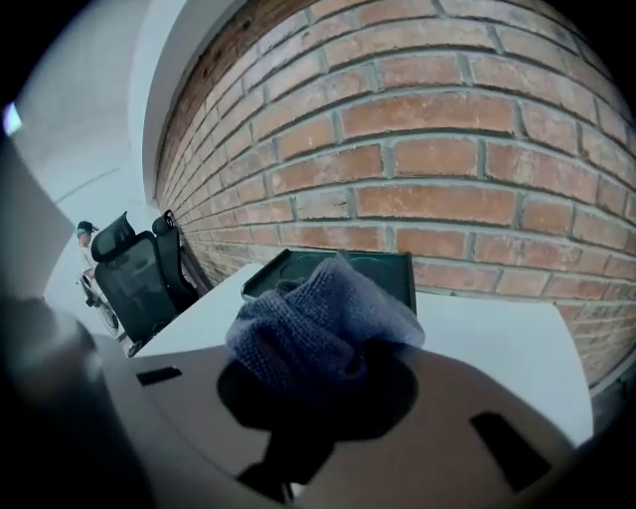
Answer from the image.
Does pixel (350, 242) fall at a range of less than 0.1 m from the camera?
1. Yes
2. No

2. No

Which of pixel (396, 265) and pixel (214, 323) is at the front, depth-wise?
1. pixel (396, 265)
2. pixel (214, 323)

1. pixel (396, 265)

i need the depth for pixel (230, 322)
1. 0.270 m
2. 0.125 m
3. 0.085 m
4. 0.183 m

1. 0.270 m

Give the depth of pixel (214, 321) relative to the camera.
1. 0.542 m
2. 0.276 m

2. 0.276 m

